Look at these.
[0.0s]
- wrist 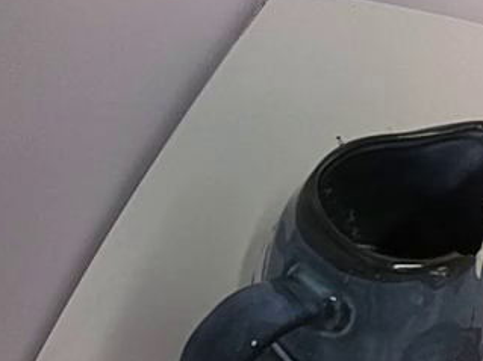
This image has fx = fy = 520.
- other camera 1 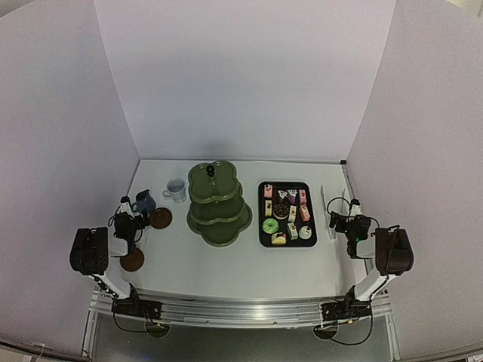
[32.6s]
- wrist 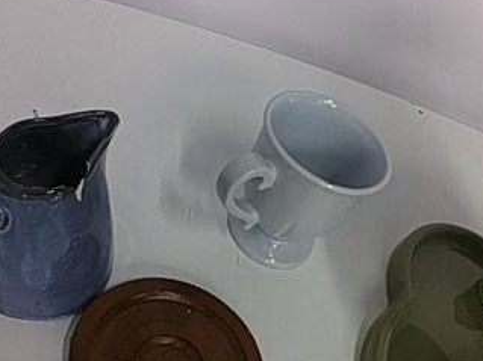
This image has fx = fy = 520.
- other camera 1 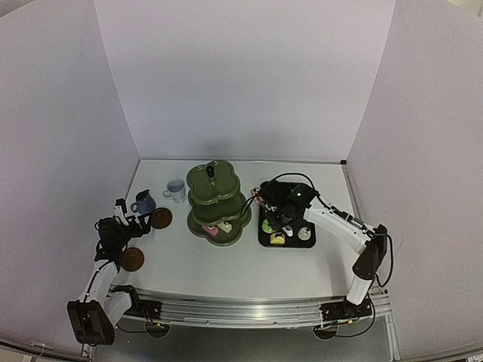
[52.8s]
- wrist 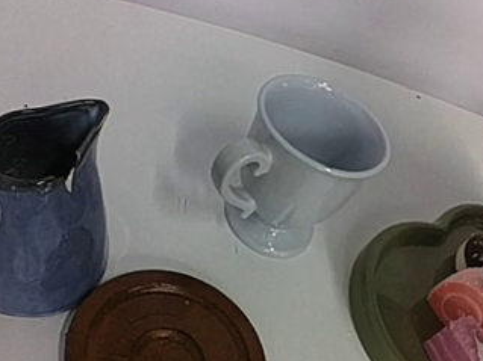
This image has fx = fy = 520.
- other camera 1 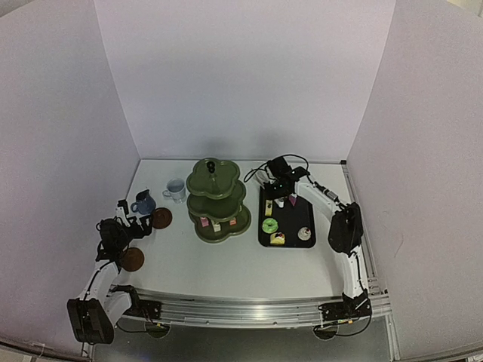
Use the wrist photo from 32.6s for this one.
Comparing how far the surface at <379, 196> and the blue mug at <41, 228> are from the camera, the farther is the surface at <379, 196>.
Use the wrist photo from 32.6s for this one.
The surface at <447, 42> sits 554 mm from the camera.
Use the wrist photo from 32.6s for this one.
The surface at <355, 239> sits 400 mm from the camera.
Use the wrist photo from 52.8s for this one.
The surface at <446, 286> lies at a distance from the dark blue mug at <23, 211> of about 281 mm.
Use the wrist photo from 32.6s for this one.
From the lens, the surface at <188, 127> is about 419 mm away.
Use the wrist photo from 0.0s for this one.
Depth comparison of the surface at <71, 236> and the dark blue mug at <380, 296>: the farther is the surface at <71, 236>.
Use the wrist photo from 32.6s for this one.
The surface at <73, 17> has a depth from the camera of 467 mm.
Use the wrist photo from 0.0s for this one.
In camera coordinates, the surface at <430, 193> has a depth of 152 mm.
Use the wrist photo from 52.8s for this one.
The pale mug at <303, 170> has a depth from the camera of 276 mm.
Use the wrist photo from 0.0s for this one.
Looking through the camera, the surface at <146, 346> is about 195 mm away.
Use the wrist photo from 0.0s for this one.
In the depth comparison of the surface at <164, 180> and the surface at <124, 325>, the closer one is the surface at <124, 325>.
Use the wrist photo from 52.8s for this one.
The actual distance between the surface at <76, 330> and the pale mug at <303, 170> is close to 148 mm.
